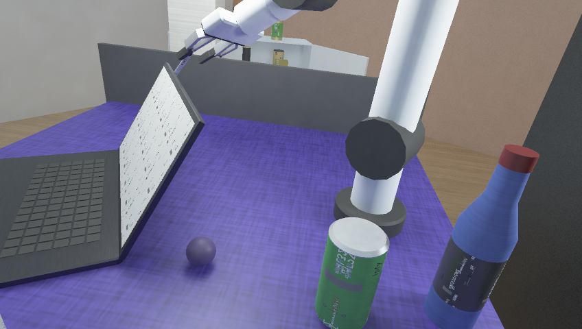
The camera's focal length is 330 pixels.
Q1. Can you tell how far the laptop near (93, 192) is from the camera? Answer in a sentence.
A1. The laptop near (93, 192) appears at a camera distance of 567 mm.

Q2. Can you tell how far the point at (170, 157) is from the camera? Answer in a sentence.
A2. The point at (170, 157) appears at a camera distance of 433 mm.

Q3. Can you tell how far the point at (395, 98) is from the camera? Answer in a sentence.
A3. The point at (395, 98) appears at a camera distance of 467 mm.

Q4. Can you tell how far the can near (350, 273) is from the camera? Answer in a sentence.
A4. The can near (350, 273) appears at a camera distance of 345 mm.

Q5. Can you tell how far the bottle near (480, 244) is from the camera? Answer in a sentence.
A5. The bottle near (480, 244) appears at a camera distance of 347 mm.

Q6. Can you tell how far the ball near (200, 251) is from the camera? Answer in a sentence.
A6. The ball near (200, 251) appears at a camera distance of 439 mm.

